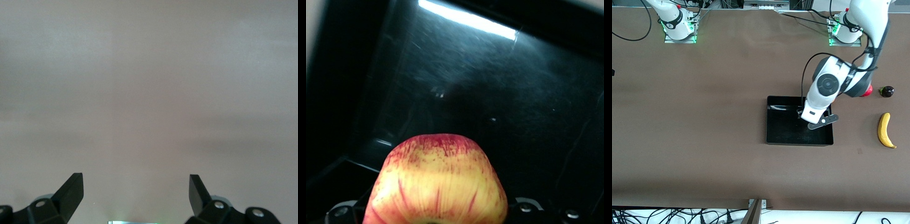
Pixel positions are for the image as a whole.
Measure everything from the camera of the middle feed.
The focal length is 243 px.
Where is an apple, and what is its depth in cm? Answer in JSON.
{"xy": [437, 190], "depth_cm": 10.2}
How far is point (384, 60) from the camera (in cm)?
26.9
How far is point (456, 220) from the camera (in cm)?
10.0
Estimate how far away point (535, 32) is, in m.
0.25
